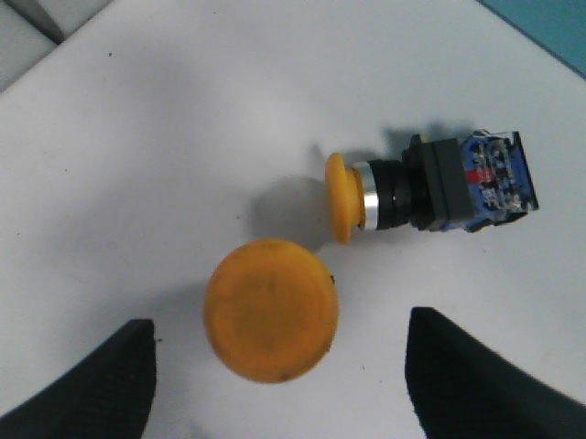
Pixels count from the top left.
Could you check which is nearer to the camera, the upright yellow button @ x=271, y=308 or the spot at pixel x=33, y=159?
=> the upright yellow button @ x=271, y=308
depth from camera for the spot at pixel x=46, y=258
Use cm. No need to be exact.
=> 21 centimetres
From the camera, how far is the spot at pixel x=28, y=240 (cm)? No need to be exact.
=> 21 centimetres
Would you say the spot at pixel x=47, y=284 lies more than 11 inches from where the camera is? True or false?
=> false
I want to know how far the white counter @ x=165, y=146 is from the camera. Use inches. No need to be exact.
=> 9 inches
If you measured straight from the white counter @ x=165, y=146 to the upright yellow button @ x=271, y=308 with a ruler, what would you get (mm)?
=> 123 millimetres
